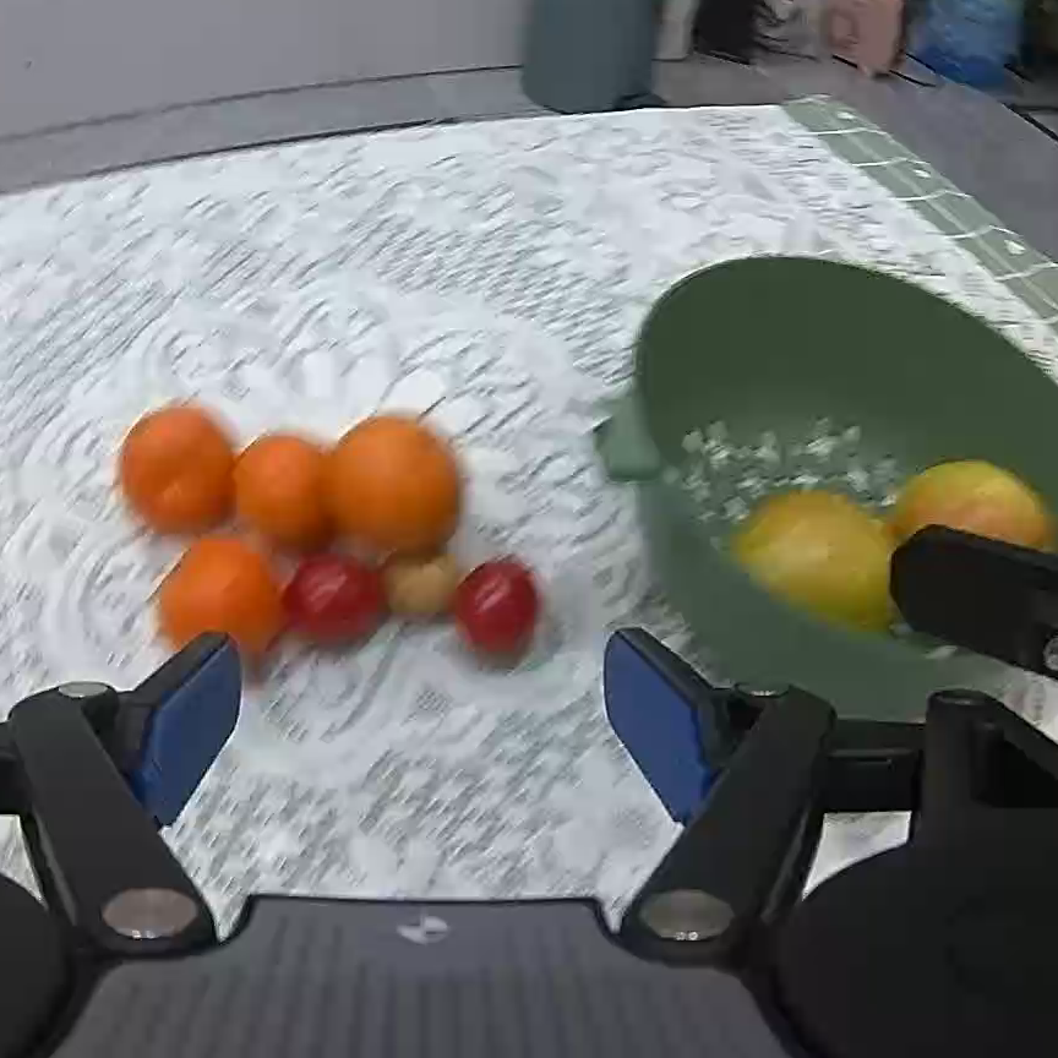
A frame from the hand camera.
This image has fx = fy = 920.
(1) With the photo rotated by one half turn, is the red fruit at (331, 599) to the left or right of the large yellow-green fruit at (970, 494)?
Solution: Right.
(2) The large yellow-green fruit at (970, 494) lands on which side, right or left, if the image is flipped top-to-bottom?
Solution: Right.
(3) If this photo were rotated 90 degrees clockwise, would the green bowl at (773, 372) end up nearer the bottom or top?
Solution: Bottom.
